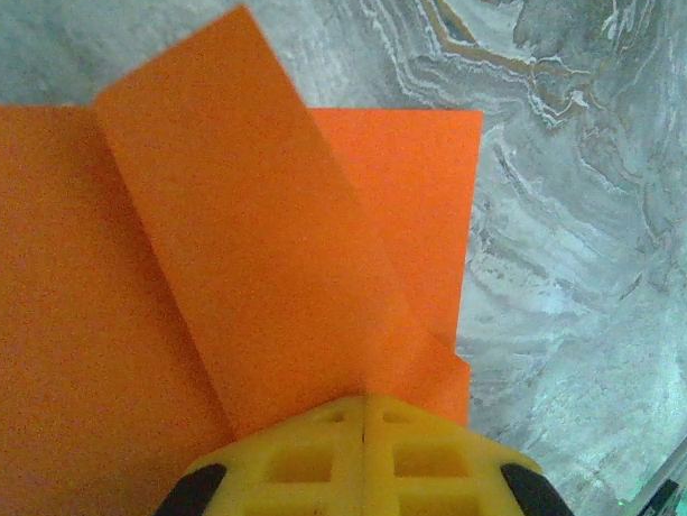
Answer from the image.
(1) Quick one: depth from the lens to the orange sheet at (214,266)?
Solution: ~63 millimetres
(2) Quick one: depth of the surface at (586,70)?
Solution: ~116 millimetres
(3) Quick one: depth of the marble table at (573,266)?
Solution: ~146 millimetres
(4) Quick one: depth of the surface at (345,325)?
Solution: ~80 millimetres
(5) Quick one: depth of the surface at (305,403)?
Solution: ~79 millimetres
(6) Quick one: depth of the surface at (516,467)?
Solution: ~62 millimetres
